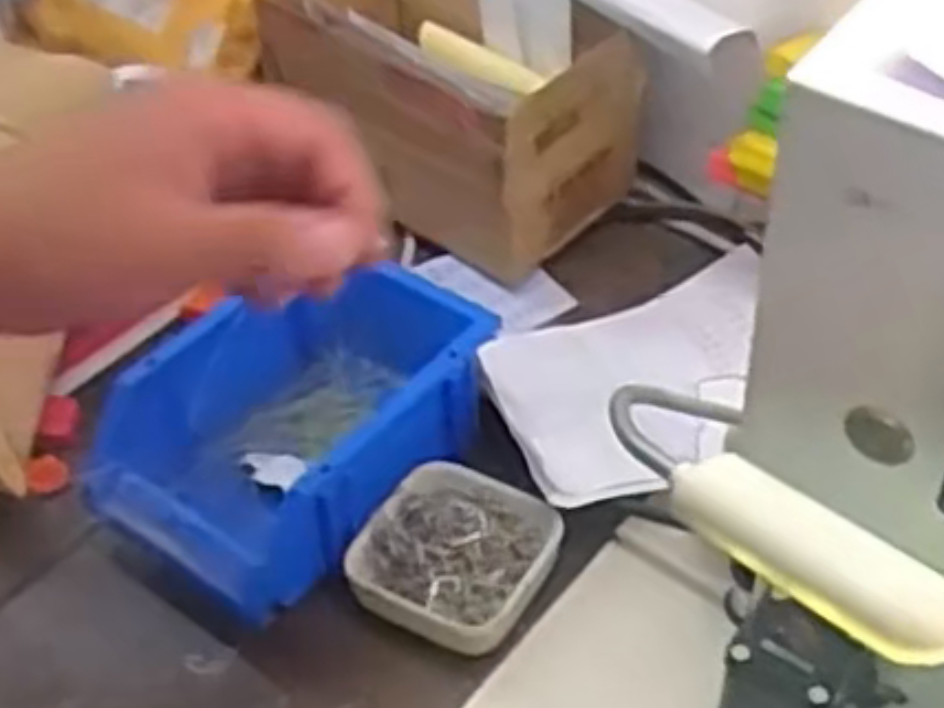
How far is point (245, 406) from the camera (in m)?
0.635
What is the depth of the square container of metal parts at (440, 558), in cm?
64.5
